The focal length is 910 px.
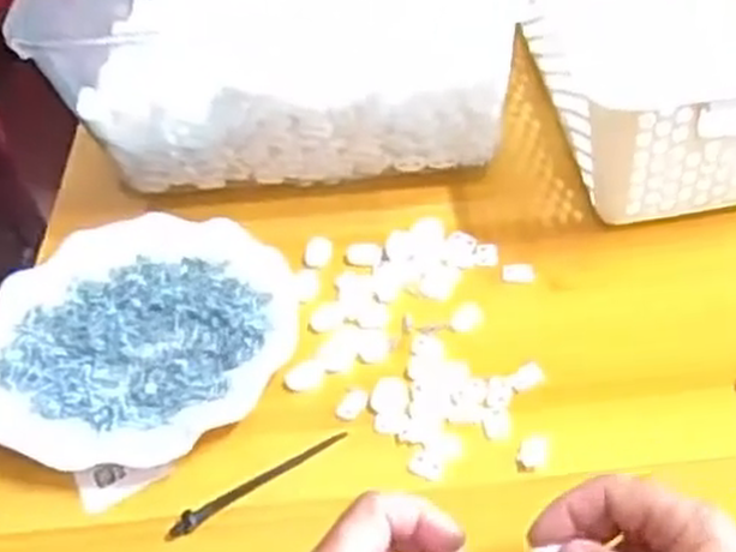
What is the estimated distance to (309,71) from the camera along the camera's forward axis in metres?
0.664

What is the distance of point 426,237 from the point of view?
2.006 feet

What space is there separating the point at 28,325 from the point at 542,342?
308 mm

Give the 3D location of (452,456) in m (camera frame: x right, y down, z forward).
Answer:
(0.049, 0.101, 0.498)

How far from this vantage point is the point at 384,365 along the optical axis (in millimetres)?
552

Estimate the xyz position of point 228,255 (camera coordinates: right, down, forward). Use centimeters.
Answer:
(-8.3, -1.1, 61.0)

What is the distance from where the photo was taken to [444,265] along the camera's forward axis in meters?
0.597

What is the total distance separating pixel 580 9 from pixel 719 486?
1.410 feet

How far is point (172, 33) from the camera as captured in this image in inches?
28.28

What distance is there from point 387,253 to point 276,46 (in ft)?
0.633

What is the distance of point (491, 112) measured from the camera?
2.006 ft

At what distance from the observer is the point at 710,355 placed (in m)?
0.521

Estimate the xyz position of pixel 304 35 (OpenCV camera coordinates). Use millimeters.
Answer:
(-41, -178, 720)

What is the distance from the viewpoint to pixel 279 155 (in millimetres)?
645

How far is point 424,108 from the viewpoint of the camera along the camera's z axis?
2.053 feet

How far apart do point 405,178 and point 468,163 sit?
0.184ft

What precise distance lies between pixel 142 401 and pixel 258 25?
1.080ft
